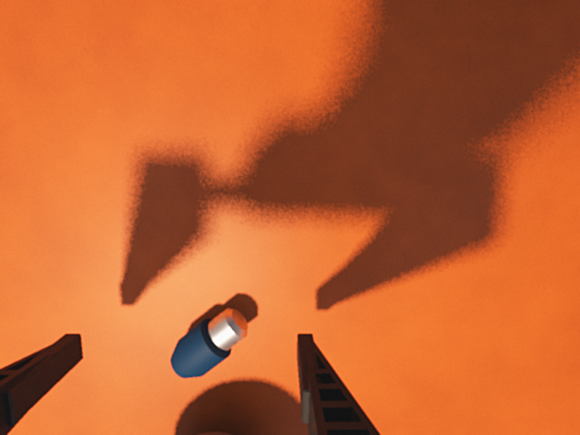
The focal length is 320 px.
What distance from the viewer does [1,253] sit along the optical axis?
14.6 cm

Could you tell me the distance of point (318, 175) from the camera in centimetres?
13.9

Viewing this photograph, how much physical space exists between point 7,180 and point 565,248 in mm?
254

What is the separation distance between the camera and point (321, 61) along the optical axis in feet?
0.428

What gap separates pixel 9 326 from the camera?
0.153 meters

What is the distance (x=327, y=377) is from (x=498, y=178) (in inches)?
4.43

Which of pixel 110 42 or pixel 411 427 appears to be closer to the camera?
pixel 110 42

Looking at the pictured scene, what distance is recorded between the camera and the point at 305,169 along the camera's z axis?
139 millimetres

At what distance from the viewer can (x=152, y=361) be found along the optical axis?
0.156 metres

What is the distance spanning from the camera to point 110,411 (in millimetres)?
161

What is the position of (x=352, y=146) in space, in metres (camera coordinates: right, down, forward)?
(0.027, -0.031, 0.137)

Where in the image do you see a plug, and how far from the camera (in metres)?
[208, 343], 0.135 metres

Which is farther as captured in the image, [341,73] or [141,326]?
[141,326]

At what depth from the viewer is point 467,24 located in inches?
5.04

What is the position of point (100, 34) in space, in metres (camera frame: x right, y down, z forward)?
(-0.078, -0.075, 0.129)

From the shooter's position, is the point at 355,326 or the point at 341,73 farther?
the point at 355,326

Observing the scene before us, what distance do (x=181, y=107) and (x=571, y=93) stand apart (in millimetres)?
165

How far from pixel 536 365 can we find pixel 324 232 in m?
0.126
